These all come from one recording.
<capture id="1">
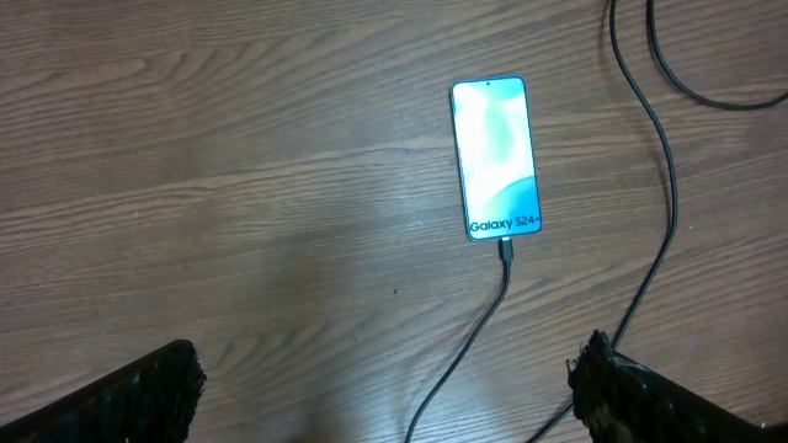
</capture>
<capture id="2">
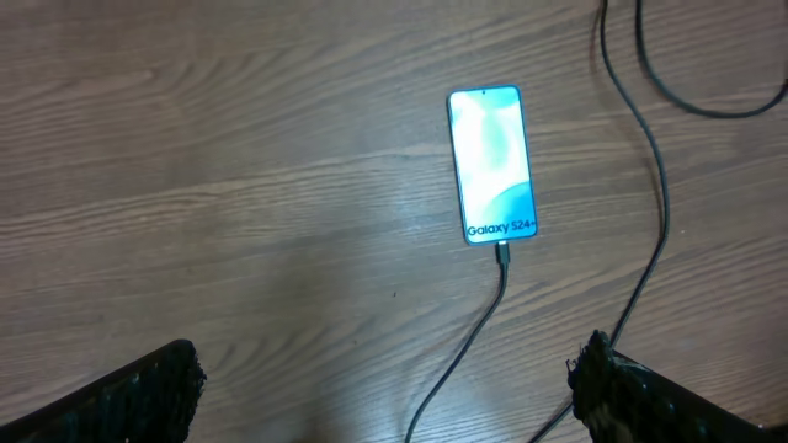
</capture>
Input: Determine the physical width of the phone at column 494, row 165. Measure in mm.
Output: 77 millimeters
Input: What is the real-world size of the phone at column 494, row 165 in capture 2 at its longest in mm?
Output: 158 millimeters
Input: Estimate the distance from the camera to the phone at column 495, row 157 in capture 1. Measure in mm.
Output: 397 millimeters
